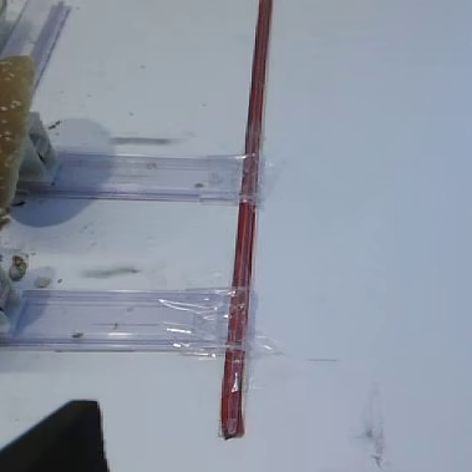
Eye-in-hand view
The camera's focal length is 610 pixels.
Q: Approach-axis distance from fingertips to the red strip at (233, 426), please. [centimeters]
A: Around 15.4 centimeters to go.
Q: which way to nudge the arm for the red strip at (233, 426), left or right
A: From what I can see, left.
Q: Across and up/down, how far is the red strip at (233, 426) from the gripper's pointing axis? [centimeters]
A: You'd move 3.7 centimeters to the left and 10.3 centimeters down.
